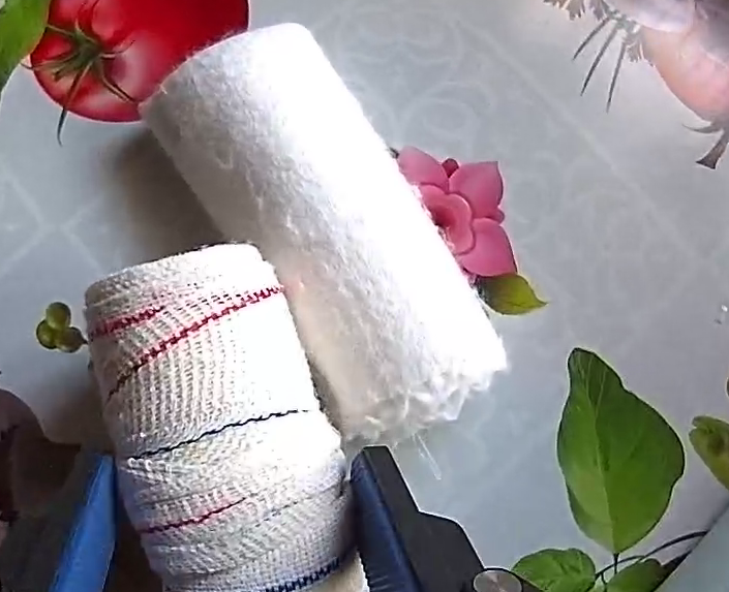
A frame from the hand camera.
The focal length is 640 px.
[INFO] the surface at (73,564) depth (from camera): 79 mm
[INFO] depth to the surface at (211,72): 140 mm
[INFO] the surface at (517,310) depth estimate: 156 mm
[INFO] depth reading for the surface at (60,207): 154 mm
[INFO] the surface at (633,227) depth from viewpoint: 162 mm
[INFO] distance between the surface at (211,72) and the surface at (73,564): 111 mm
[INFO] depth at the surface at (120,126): 159 mm
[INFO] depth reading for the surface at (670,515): 149 mm
